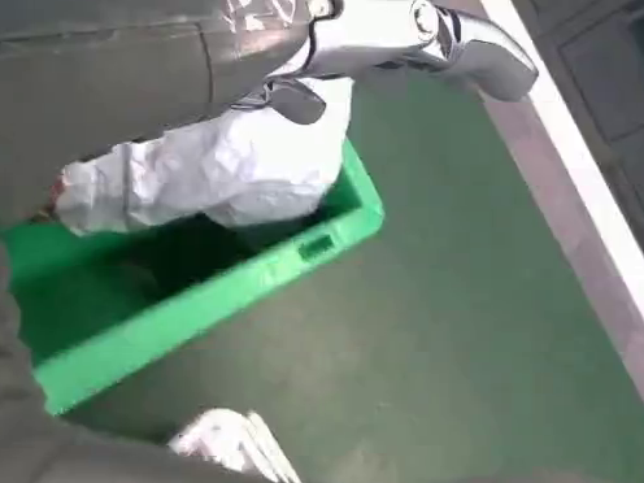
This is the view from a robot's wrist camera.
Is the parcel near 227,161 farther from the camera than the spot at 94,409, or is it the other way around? the spot at 94,409
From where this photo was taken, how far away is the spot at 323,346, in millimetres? 404 millimetres
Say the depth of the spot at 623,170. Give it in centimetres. 232.6 centimetres
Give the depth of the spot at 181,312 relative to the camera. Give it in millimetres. 222 millimetres
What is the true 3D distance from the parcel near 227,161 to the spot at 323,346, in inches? 7.7 inches
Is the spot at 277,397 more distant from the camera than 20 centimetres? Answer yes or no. yes
